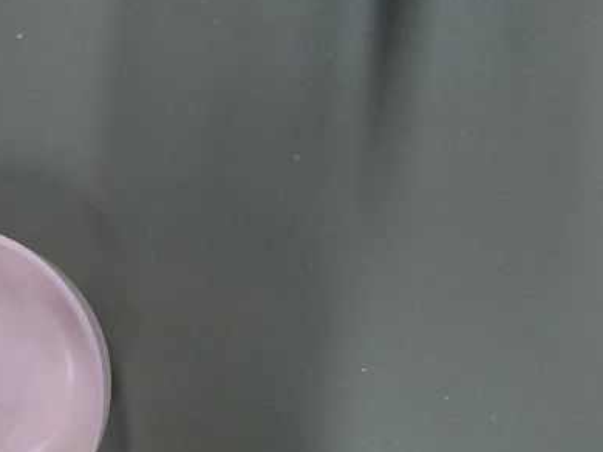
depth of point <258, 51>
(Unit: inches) 13.1 inches
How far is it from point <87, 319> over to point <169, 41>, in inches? 5.3 inches
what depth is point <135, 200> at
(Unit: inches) 13.3 inches
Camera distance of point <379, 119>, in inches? 12.9 inches
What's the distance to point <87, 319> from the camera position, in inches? 11.3 inches
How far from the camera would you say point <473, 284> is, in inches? 12.7 inches
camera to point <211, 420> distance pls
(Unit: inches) 13.1 inches
